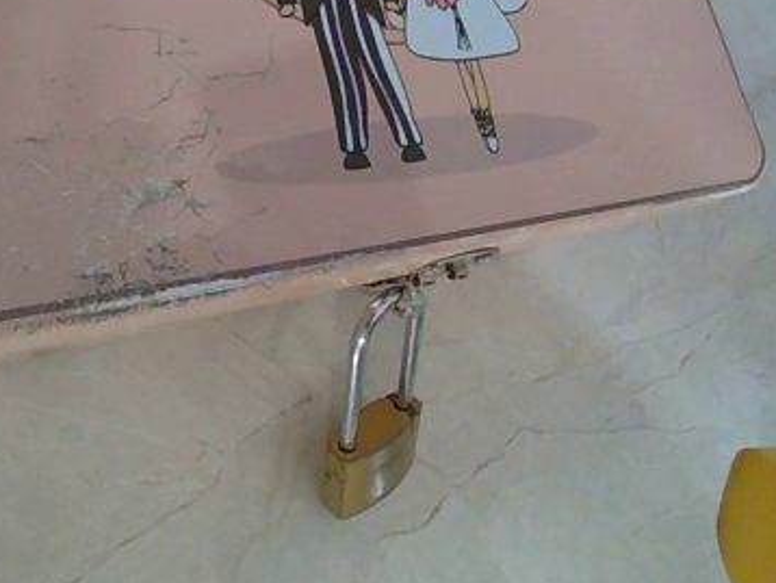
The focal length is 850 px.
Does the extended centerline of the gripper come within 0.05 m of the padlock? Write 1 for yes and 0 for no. 0
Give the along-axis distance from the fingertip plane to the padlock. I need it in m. 0.101 m or so.
